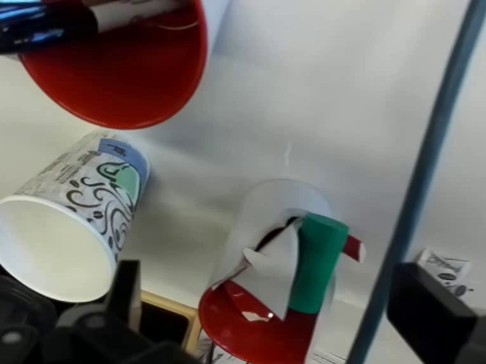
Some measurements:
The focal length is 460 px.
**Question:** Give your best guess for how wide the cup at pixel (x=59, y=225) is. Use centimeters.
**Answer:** Around 7.2 cm across.

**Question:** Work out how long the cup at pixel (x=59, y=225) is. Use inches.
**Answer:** It measures roughly 4.6 in.

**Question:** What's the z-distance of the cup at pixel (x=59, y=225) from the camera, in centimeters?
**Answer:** That's 28.2 cm.

